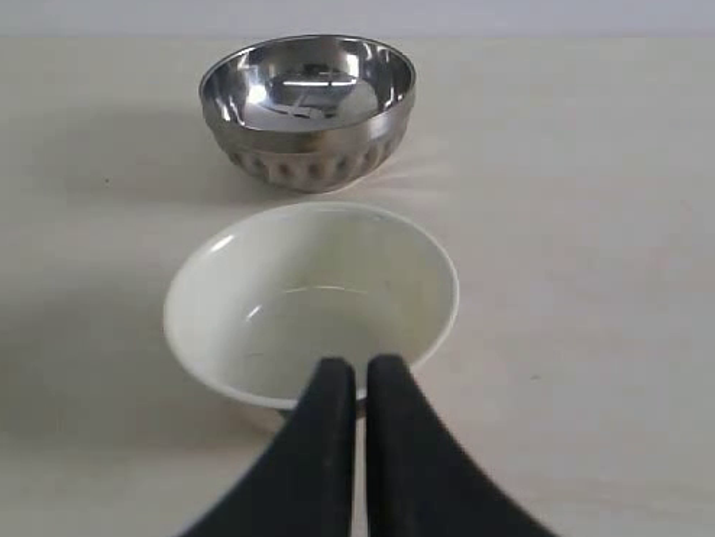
Which sits closer to the camera, the white bowl seen at (304, 282) or the steel bowl seen at (307, 112), in this frame?
That would be the white bowl.
Estimate the steel bowl seen at (307, 112)'s real width, not how big it looks in the image.
Close to 12.2 cm.
how far is it the steel bowl seen at (307, 112) to the white bowl seen at (304, 282)
Straight line: 15.8 cm.
